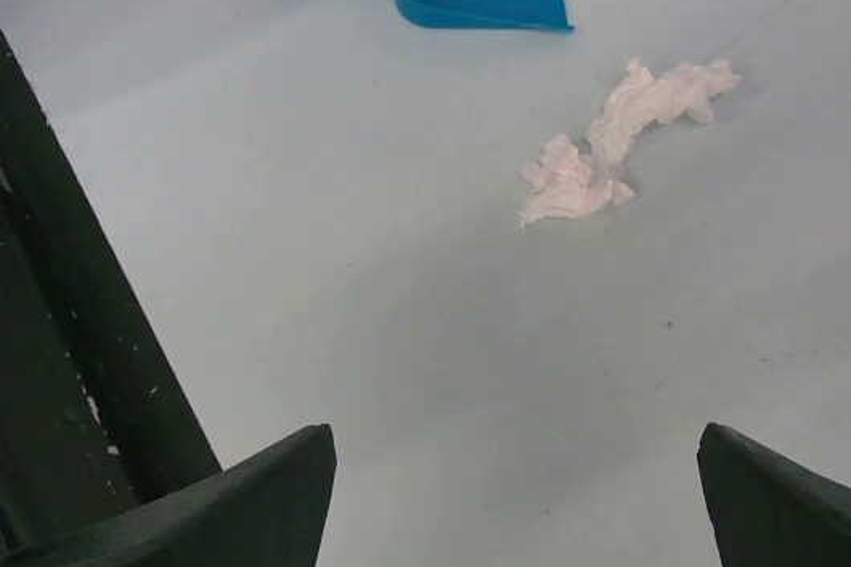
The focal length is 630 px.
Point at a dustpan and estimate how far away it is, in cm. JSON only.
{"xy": [437, 2], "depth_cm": 39.3}
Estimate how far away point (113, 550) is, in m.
0.08
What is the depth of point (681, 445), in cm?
34.0
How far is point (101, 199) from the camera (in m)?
0.35
